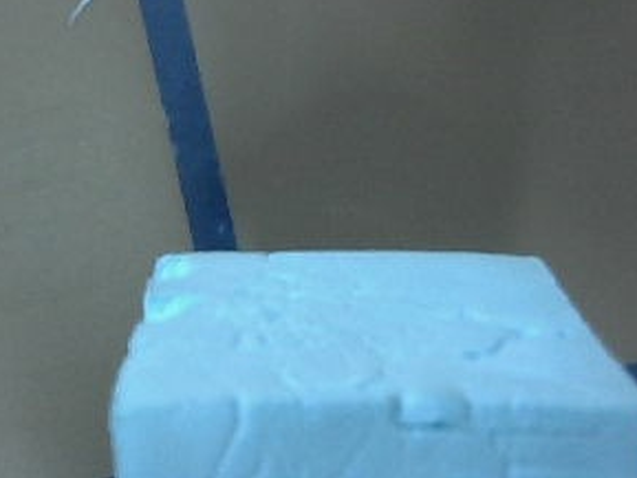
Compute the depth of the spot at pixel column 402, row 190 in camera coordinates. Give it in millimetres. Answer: About 240 mm.
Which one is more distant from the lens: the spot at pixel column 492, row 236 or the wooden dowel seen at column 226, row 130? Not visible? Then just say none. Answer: none
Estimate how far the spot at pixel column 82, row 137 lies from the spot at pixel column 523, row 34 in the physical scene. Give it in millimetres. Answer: I'd say 104 mm.
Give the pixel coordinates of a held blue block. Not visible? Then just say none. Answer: column 380, row 470
